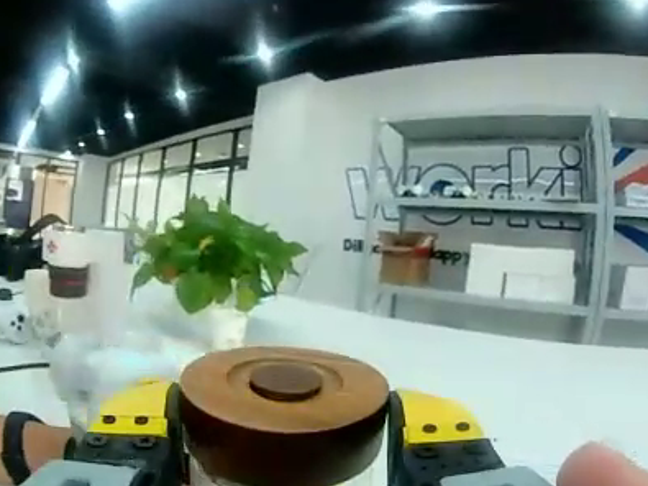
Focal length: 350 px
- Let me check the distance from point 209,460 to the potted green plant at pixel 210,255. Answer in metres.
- about 0.61 m
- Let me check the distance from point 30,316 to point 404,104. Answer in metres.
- about 2.97 m
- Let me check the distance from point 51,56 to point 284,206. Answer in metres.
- about 3.09 m
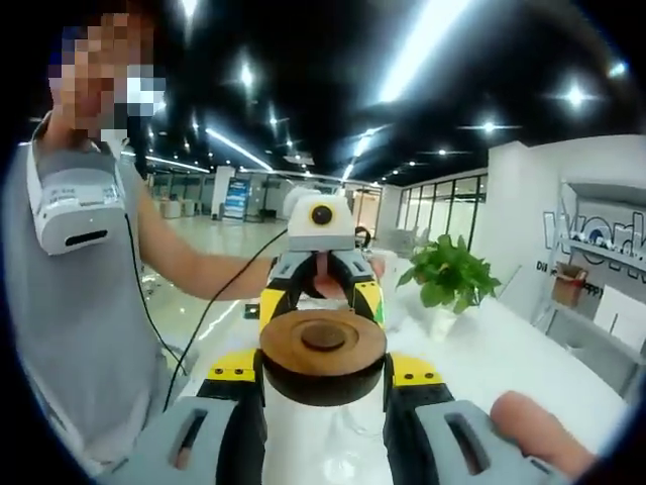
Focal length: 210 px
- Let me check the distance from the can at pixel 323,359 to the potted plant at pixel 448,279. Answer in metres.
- about 0.64 m
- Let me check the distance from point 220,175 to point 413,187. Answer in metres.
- about 5.57 m
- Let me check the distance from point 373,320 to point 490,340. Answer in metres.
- about 0.69 m
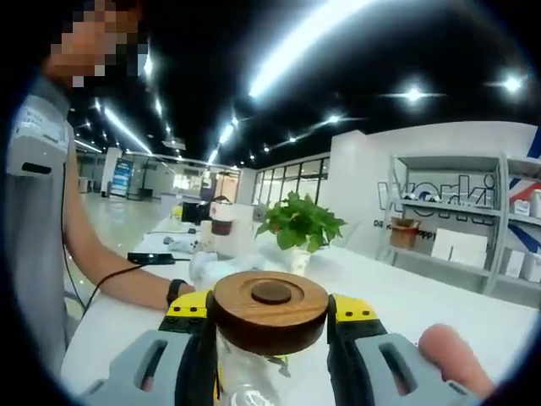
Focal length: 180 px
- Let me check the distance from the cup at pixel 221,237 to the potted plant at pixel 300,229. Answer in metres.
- about 0.30 m
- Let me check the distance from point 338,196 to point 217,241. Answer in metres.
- about 3.01 m
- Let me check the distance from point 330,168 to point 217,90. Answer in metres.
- about 2.65 m
